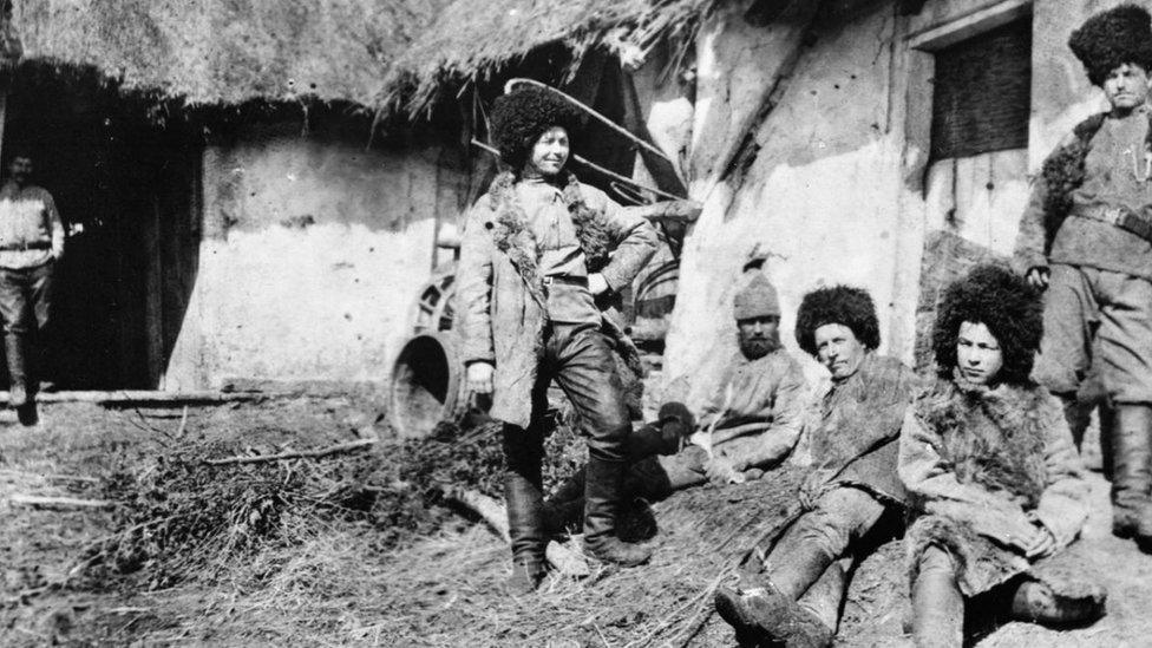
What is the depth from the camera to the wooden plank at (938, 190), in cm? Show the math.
Edges: (940, 160), (940, 229)
Physical span across the view ≈ 37.2 cm
Apparent span = 229 - 160 = 69 px
Focal length ≈ 1020 px
Distance = focal length · physical span / apparent span = 1020 · 37.2 / 69 = 549.9 cm
